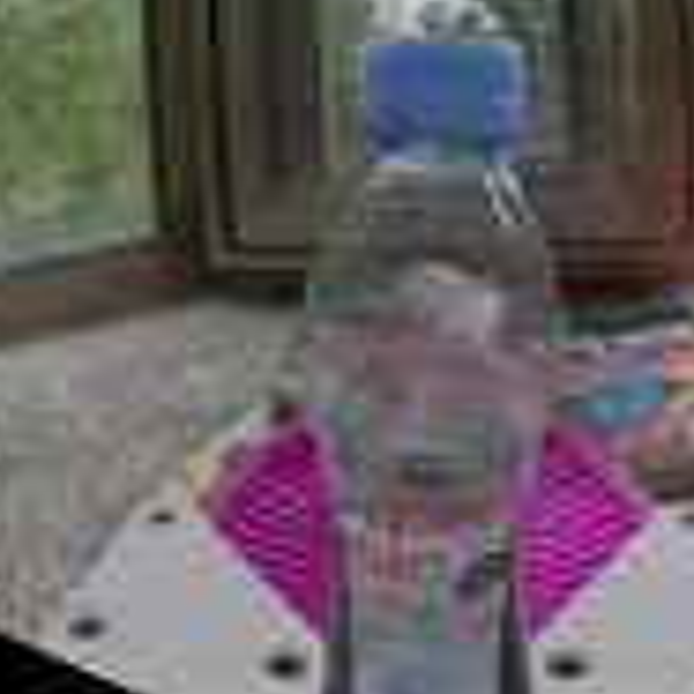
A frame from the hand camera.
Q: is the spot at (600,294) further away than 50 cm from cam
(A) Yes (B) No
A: (A)
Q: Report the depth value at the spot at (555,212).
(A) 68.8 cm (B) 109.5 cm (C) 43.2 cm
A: (A)
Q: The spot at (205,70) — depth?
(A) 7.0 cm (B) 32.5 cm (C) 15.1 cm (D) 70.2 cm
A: (D)
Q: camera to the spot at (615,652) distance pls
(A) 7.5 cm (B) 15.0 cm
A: (A)
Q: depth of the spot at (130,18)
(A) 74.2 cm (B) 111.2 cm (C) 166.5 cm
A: (A)
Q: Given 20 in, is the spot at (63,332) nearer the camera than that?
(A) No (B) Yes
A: (A)
